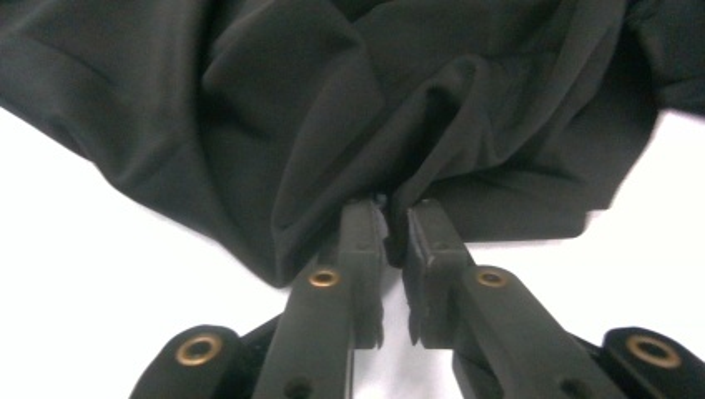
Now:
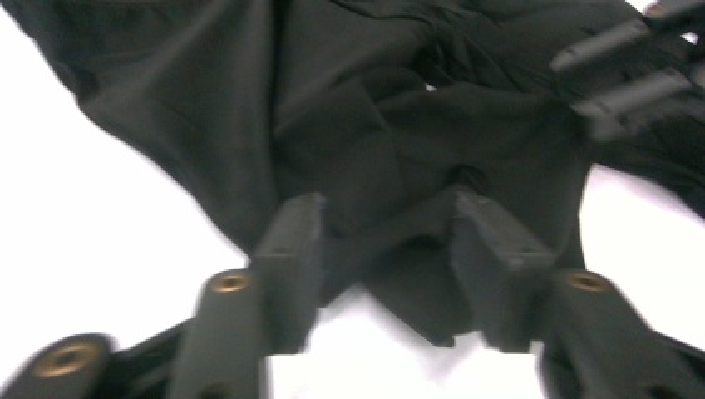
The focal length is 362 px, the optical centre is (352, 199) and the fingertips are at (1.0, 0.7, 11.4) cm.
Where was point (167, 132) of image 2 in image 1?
[54, 86]
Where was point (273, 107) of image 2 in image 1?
[207, 45]
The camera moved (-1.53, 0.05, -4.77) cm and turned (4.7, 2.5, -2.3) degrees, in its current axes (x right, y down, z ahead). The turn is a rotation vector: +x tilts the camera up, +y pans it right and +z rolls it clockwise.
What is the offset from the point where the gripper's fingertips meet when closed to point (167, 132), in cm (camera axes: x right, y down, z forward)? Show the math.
Same point in image 1: (54, 86)
Lens distortion: small
Corrected for the turn = (54, 86) rotated by (-4.7, -2.5, 2.3) degrees = (38, 102)
Disparity in x = 38 - 167 = -129 px
Pixels from centre = 38 - 352 = -314 px
Depth = (focal length × move right - pixels from centre × move ahead) / disparity = (362 × (-1.53) - (-314) × (-4.77)) / (-129) = (-553.86 - 1497.78) / (-129) = -2051.64 / (-129) = 15.9 cm
Right of the camera = (x - centre x) × depth / focal length = (167 - 352) × 15.9 / 362 = -8.1 cm
Down from the camera = (y - centre y) × depth / focal length = (132 - 199) × 15.9 / 362 = -2.9 cm
Offset = (right, down, depth) - fingertips = (-8.1, -2.9, 15.9) - (1.0, 0.7, 11.4) = (-9.1, -3.6, 4.5) cm
Would closing now pinch that exact spot? no
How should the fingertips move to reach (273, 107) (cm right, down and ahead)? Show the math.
Same point in image 1: (207, 45)
Lens distortion: small
Corrected for the turn = (207, 45) rotated by (-4.7, -2.5, 2.3) degrees = (199, 71)
Disparity in x = 199 - 273 = -74 px
Pixels from centre = 199 - 352 = -153 px
Depth = (focal length × move right - pixels from centre × move ahead) / disparity = (362 × (-1.53) - (-153) × (-4.77)) / (-74) = (-553.86 - 729.81) / (-74) = -1283.67 / (-74) = 17.3 cm
Right of the camera = (x - centre x) × depth / focal length = (273 - 352) × 17.3 / 362 = -3.8 cm
Down from the camera = (y - centre y) × depth / focal length = (107 - 199) × 17.3 / 362 = -4.4 cm
Offset = (right, down, depth) - fingertips = (-3.8, -4.4, 17.3) - (1.0, 0.7, 11.4) = (-4.8, -5.1, 5.9) cm
Would closing now pinch that exact spot? no
